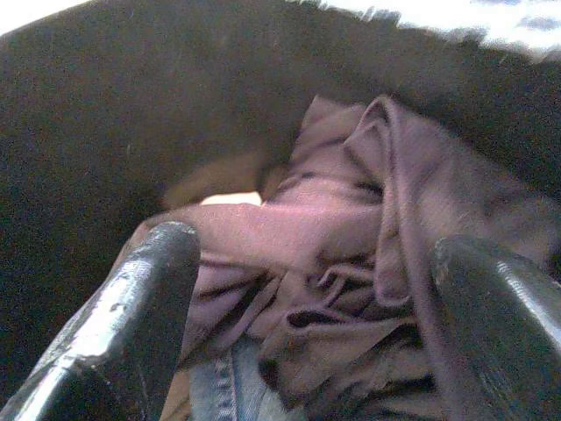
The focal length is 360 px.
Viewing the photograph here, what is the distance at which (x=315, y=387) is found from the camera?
0.444 ft

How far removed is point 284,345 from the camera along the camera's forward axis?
0.138m

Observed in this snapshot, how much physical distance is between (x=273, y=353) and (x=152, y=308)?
0.287 ft

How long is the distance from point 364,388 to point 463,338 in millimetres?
57

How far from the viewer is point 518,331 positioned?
0.067 meters

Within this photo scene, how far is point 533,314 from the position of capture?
64mm

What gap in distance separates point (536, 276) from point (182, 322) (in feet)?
0.247

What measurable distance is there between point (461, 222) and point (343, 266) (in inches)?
1.81

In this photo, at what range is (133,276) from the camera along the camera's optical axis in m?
0.068

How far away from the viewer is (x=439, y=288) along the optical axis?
0.319ft

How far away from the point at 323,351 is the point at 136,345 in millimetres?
87

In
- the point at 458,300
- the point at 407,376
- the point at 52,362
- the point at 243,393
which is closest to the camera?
the point at 52,362

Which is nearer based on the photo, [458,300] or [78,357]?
[78,357]

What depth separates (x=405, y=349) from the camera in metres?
0.122

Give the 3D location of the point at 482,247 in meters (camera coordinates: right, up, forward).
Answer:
(0.047, -0.009, 0.084)

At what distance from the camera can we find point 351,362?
0.128 meters

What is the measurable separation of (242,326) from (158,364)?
0.324ft

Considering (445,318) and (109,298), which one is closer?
(109,298)

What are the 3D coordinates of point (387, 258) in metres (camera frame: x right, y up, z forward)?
(0.036, -0.018, 0.125)

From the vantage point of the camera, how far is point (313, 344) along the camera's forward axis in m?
0.134

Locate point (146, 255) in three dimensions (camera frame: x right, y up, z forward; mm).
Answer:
(-29, -10, 75)

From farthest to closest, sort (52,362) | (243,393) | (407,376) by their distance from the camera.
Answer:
1. (243,393)
2. (407,376)
3. (52,362)

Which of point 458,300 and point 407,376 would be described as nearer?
point 458,300
